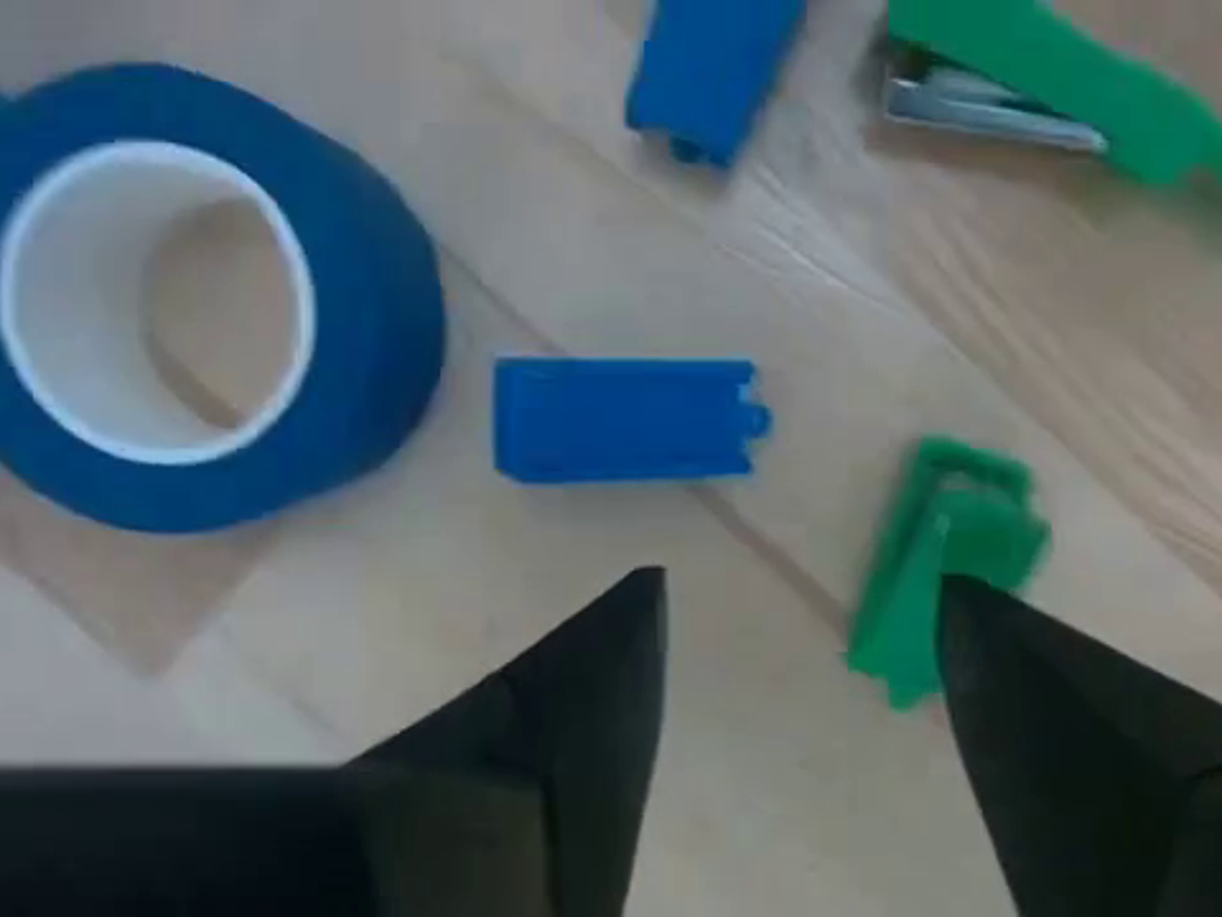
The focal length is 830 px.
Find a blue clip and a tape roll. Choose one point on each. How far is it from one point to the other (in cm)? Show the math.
Blue clip: pixel (627, 421), depth ≈ 11.5 cm
Tape roll: pixel (169, 294), depth ≈ 13.4 cm
Difference across the image ≈ 8.0 cm
Depth difference = 13.4 - 11.5 = 1.9 cm
Total distance = √(difference across the image² + depth difference²) = √(8.0² + 1.9²) = 8.2 cm
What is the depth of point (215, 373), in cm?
13.5
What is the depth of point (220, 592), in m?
0.14
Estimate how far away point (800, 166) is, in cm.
13.1
